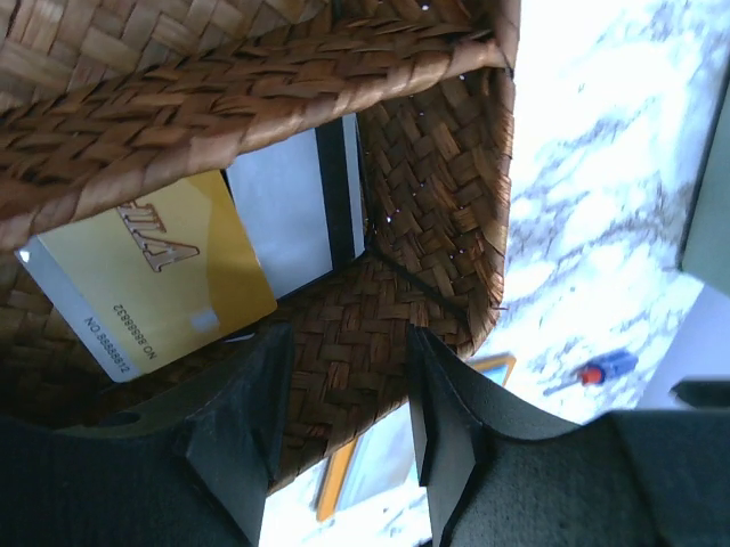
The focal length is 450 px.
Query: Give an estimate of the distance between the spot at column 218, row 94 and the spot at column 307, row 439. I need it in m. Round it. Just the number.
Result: 0.10
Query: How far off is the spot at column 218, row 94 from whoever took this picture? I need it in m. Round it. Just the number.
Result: 0.10
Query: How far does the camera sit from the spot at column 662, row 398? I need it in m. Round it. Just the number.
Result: 0.68
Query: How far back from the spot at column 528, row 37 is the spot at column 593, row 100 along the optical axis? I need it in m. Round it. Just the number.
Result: 0.05
